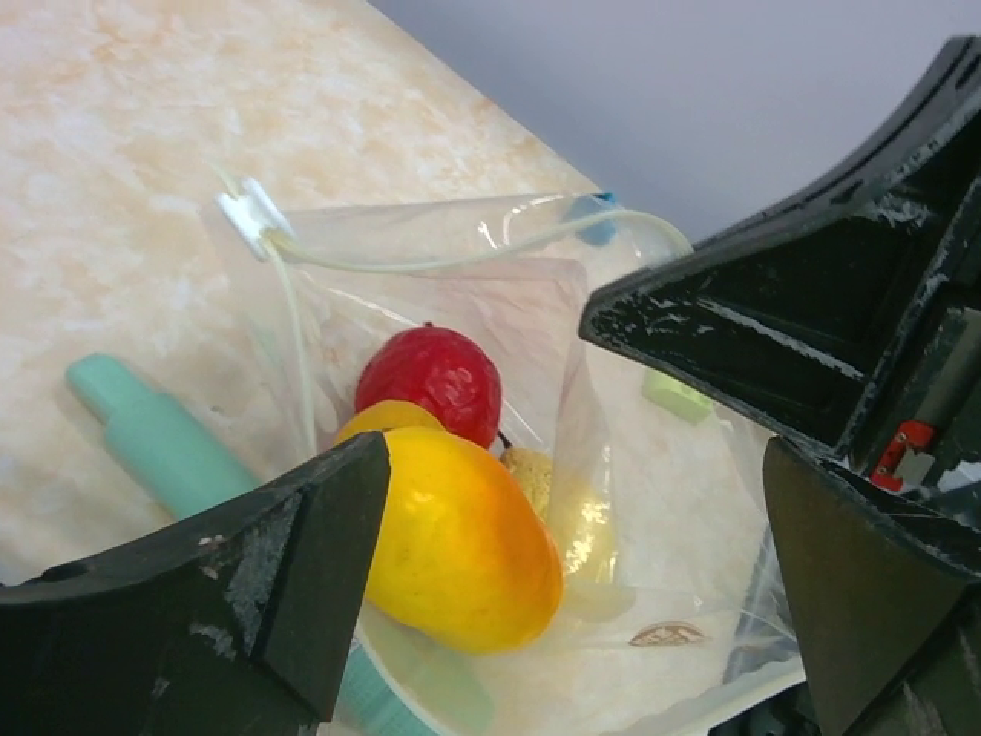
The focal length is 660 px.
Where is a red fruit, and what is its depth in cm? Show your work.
Pixel: (431, 368)
Edge pixels: (369, 360), (500, 397)
Size in pixels = √((500 - 369)² + (397 - 360)²) = 136 px
Real size ≈ 6.4 cm
Distance from the camera = focal length · real size / size in pixels = 660 · 6.4 / 136 = 31.1 cm
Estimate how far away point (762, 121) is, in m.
0.545
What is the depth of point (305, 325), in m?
0.370
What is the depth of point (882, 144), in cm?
16.2
